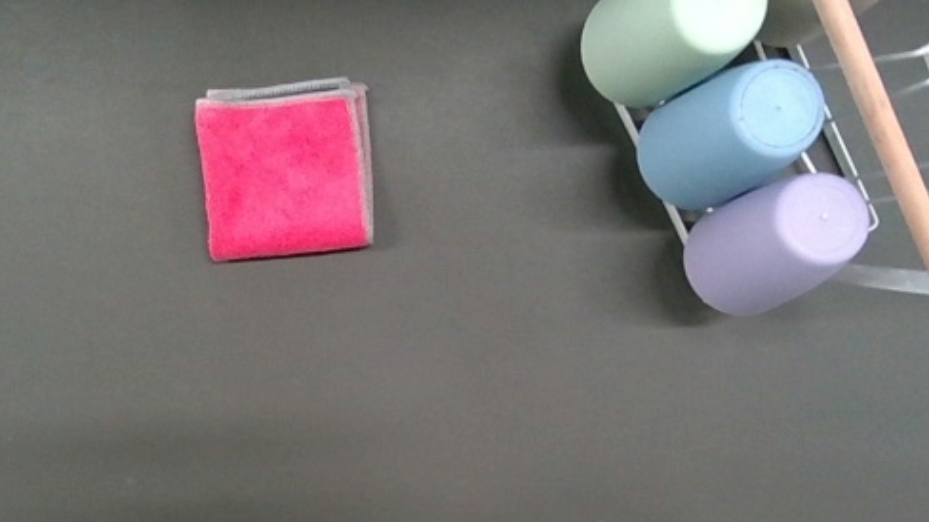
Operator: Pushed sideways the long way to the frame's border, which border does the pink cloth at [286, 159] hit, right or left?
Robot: right
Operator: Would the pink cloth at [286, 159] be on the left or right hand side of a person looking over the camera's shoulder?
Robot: left
